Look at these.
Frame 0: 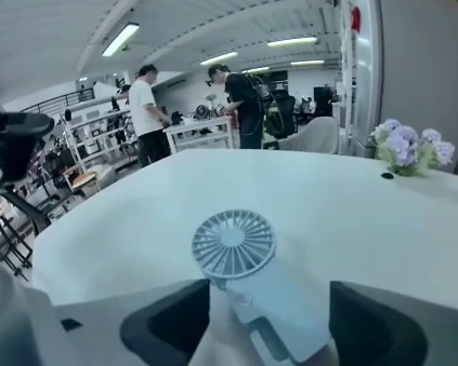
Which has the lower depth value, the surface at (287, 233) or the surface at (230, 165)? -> The surface at (287, 233).
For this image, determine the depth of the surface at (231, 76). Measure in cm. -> 167.6cm.
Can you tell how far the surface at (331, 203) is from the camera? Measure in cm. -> 20.9cm.
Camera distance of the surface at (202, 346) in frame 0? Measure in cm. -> 9.1cm.
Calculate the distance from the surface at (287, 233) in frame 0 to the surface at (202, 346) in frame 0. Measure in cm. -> 14.3cm.
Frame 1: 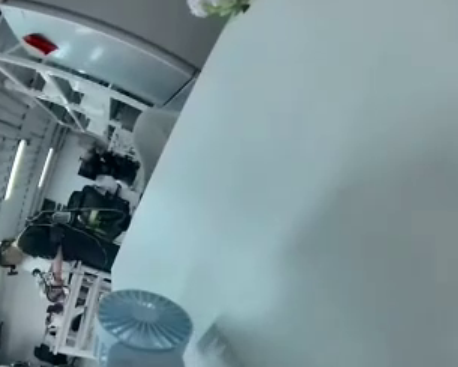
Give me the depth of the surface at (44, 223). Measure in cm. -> 129.1cm.
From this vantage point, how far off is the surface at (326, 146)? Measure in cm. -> 17.3cm.
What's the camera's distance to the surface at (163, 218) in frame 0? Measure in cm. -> 26.9cm.
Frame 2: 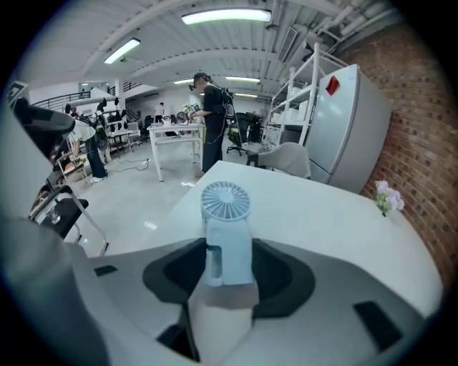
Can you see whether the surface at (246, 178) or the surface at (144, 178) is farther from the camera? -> The surface at (144, 178).
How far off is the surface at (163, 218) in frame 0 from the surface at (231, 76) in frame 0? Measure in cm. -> 187.3cm.
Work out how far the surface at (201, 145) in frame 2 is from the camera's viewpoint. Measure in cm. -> 161.1cm.
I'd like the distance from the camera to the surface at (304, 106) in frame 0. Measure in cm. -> 514.9cm.
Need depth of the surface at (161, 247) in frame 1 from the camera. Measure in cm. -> 32.2cm.
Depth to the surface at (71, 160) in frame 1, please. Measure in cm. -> 495.6cm.
